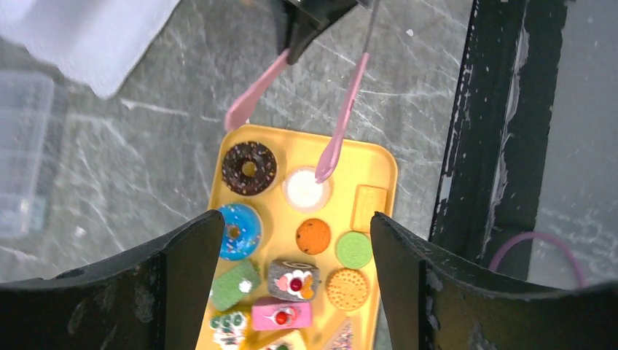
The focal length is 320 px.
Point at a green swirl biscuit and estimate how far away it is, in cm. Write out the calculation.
Pixel: (353, 249)
Edge pixels: (353, 231), (353, 268)
Apparent size = 268 - 231 = 37 px
Real size ~ 4.4 cm
Depth = focal length * real size / apparent size = 320 * 4.4 / 37 = 38.1 cm
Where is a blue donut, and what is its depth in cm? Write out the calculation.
Pixel: (241, 218)
Edge pixels: (239, 203), (241, 258)
Apparent size = sqrt((241 - 239)**2 + (258 - 203)**2) = 55 px
Real size ~ 6.3 cm
Depth = focal length * real size / apparent size = 320 * 6.3 / 55 = 36.7 cm
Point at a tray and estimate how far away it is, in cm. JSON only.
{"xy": [296, 147], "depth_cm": 40.0}
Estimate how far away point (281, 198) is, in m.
0.394
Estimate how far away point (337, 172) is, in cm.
39.5
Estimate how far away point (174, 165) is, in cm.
40.8
